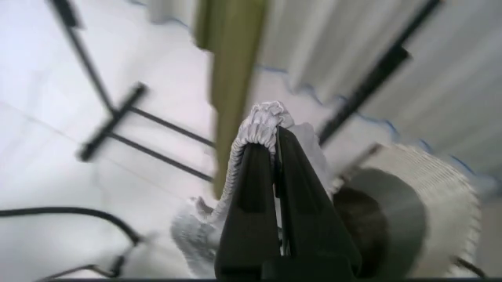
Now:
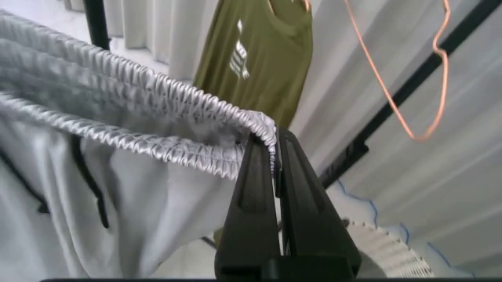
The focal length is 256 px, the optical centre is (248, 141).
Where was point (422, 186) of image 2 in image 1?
[448, 96]
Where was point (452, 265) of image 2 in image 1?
[477, 172]
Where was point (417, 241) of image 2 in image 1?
[441, 155]
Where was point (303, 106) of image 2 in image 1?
[309, 28]
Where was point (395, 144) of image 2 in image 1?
[418, 54]
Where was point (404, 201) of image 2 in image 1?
[427, 116]
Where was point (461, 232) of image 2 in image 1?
[490, 138]
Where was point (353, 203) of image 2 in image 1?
[371, 126]
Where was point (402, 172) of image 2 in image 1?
[425, 85]
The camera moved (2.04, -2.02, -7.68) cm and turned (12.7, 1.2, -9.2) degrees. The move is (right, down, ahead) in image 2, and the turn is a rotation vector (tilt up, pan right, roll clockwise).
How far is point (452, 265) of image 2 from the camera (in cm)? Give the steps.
Same point in image 1: (477, 172)
Lens distortion: too large to triangulate
Estimated depth ≈ 126.7 cm
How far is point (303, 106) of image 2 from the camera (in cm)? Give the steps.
Same point in image 1: (309, 28)
Lens distortion: small
Without the rotation = (309, 28) rotated by (-12.7, -1.2, 9.2) degrees = (311, 101)
Parallax in x = 311 − 303 = 8 px, too small to triangulate
Estimated depth ≈ 120.1 cm
